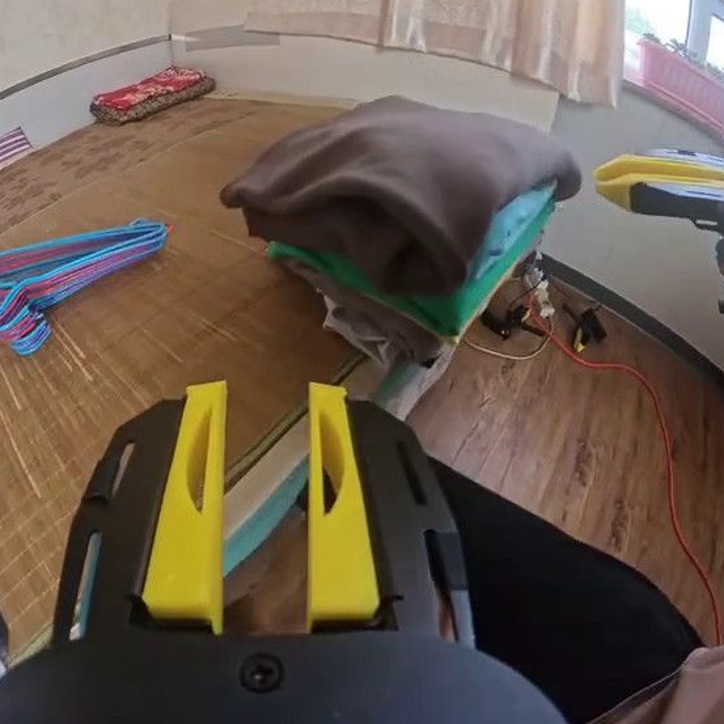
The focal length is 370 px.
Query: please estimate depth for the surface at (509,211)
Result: 12.9 inches
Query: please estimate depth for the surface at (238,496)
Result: 13.0 inches
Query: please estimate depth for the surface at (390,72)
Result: 47.3 inches
